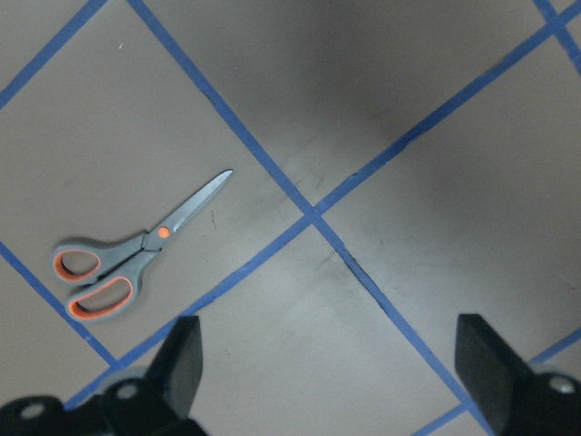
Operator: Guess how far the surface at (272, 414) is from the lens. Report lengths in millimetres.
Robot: 418 mm.
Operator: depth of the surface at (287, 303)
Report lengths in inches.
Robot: Around 15.4 in.
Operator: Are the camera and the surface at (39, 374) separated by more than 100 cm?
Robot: nope
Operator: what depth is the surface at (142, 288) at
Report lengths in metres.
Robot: 0.396 m.
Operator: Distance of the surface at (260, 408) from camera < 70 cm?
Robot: yep
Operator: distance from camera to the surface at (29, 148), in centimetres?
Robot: Around 37.2 cm.
